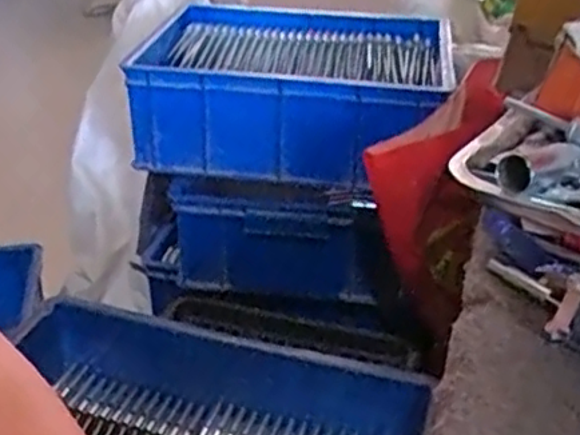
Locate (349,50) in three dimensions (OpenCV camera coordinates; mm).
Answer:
(86, -244, 1128)

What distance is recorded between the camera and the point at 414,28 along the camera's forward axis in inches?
44.50

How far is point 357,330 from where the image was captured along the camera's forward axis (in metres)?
1.035

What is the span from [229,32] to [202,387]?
1.915ft

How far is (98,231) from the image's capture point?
135.3cm

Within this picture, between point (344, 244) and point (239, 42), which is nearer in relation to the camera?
point (344, 244)

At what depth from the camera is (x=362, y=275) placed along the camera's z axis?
103.0 cm

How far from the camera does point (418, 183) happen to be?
78.0 cm

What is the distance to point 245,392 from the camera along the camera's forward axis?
0.764 m

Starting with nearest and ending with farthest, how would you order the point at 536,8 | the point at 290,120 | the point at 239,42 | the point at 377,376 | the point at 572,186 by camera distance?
the point at 572,186 < the point at 377,376 < the point at 536,8 < the point at 290,120 < the point at 239,42

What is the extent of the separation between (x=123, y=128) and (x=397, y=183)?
0.741 meters

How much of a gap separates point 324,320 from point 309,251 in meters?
0.098

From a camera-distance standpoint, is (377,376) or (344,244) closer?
(377,376)

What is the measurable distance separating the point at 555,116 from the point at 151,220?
2.470ft

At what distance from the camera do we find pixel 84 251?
1377 millimetres

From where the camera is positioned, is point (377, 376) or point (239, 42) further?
point (239, 42)

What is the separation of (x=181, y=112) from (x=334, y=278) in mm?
295

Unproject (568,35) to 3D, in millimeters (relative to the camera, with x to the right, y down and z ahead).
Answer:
(215, -141, 607)

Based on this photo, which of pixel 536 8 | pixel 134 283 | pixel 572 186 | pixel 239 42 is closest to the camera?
pixel 572 186

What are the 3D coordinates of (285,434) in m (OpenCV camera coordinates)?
(-0.005, 0.205, 0.738)

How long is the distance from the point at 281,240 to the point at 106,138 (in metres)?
0.538

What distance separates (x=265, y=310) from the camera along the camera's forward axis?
1.048 m

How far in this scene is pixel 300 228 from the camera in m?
1.008
